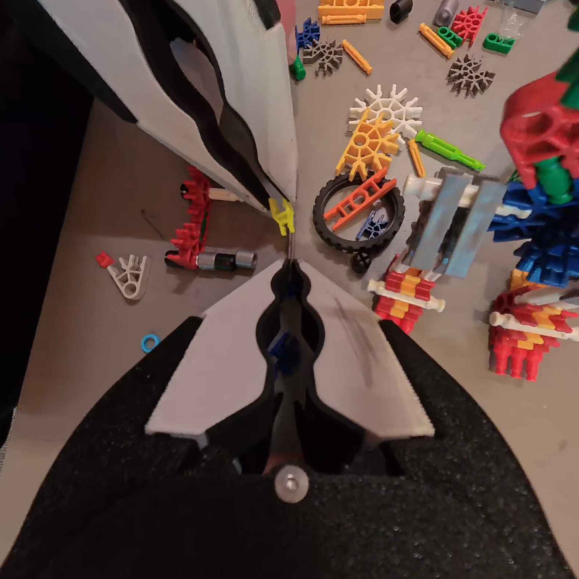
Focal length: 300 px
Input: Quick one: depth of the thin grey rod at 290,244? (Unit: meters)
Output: The estimated depth of the thin grey rod at 290,244 from the camera is 0.156 metres.
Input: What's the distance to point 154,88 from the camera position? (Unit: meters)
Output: Measured from the camera, point 154,88 is 0.109 metres away.
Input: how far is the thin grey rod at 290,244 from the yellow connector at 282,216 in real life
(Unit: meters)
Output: A string stretched from the yellow connector at 282,216 to the thin grey rod at 290,244 would measure 0.017 metres.
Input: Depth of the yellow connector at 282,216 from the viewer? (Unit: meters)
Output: The image puts the yellow connector at 282,216 at a depth of 0.144 metres.
